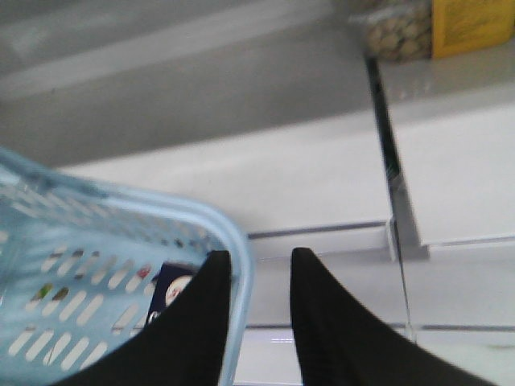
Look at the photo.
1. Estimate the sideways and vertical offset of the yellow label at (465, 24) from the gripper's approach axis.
198 mm right, then 71 mm up
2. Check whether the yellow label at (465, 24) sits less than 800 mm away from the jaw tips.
Yes
